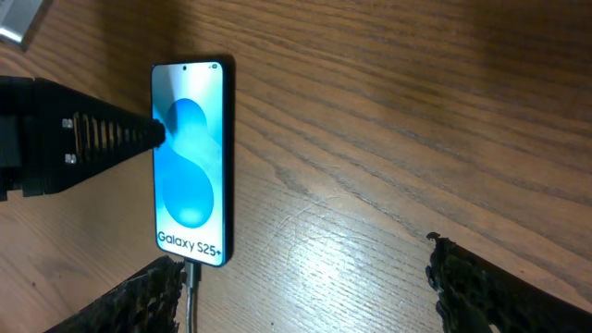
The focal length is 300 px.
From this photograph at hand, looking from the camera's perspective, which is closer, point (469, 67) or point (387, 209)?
point (469, 67)

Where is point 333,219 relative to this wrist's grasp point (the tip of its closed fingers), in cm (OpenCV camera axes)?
(2.7, 0.2, 10.6)

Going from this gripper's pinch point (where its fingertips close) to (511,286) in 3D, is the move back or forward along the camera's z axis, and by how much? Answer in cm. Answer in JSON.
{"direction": "back", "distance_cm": 3.0}

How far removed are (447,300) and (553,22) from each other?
0.145 m

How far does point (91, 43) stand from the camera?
27.8cm

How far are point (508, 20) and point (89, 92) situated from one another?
334 mm

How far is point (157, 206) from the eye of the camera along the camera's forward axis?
0.256 meters

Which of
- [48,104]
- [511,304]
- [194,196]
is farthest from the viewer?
[194,196]

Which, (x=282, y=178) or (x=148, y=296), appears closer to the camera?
(x=148, y=296)

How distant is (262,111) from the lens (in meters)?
0.213

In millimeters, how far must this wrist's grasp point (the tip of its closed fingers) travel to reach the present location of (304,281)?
131

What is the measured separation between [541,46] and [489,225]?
0.094 meters

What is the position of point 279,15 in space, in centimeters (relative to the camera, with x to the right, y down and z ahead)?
(-0.9, -9.9, 19.9)

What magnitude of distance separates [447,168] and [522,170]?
0.115ft

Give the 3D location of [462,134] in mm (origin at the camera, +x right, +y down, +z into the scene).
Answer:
(93, -17, 164)

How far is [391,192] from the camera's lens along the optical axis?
183 millimetres

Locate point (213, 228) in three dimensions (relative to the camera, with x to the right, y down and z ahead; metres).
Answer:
(-0.062, 0.049, 0.232)

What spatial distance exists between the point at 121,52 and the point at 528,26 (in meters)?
0.293

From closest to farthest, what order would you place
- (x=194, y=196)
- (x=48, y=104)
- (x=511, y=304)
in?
(x=511, y=304) → (x=48, y=104) → (x=194, y=196)

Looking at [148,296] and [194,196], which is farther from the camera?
[194,196]

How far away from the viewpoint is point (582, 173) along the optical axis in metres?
0.145

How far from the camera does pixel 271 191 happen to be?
218 millimetres

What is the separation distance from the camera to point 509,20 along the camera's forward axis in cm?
14.9

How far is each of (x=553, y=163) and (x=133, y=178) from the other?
1.004 feet

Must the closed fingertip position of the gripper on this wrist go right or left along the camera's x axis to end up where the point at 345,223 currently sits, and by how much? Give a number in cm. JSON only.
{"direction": "right", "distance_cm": 3.5}

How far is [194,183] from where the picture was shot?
0.769 feet

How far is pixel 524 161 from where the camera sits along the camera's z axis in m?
0.154
